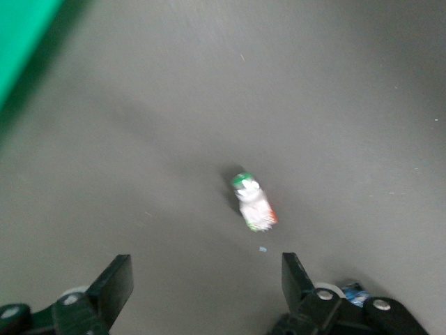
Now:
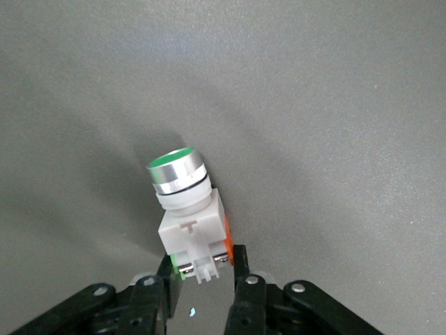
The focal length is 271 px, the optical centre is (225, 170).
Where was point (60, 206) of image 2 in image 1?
[198, 200]
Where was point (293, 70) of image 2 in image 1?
[305, 130]
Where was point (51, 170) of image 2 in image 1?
[194, 184]
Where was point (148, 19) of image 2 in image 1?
[239, 115]
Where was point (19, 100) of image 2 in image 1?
[181, 154]
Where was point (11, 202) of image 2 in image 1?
[175, 201]
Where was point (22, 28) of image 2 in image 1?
[184, 124]
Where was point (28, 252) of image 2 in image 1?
[182, 224]
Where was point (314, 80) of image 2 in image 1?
[316, 133]
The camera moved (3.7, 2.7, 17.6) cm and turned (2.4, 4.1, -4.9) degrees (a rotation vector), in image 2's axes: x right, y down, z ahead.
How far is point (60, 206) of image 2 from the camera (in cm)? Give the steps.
Match in image 1: (198, 200)
Lens distortion: small
With the camera's turn undone = (198, 200) rotated by (-2.4, -4.1, 4.9) degrees = (175, 209)
Shift in x = 175 - 60 = 115 px
Pixels from centre = 175 - 225 = -50 px
Depth = (focal length · move right - pixels from centre · move ahead) / shift = (271 · 3.7 - (-50) · 17.6) / 115 = (1002.7 - (-880)) / 115 = 1882.7 / 115 = 16.4 cm
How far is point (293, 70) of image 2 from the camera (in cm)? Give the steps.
Match in image 1: (305, 130)
Lens distortion: small
With the camera's turn undone = (305, 130) rotated by (-2.4, -4.1, 4.9) degrees = (287, 148)
Shift in y = 148 - 70 = 78 px
Pixels from centre = 148 - 170 = -22 px
Depth = (focal length · move down - pixels from centre · move ahead) / shift = (271 · 2.7 - (-22) · 17.6) / 78 = (731.7 - (-387.2)) / 78 = 1118.9 / 78 = 14.3 cm
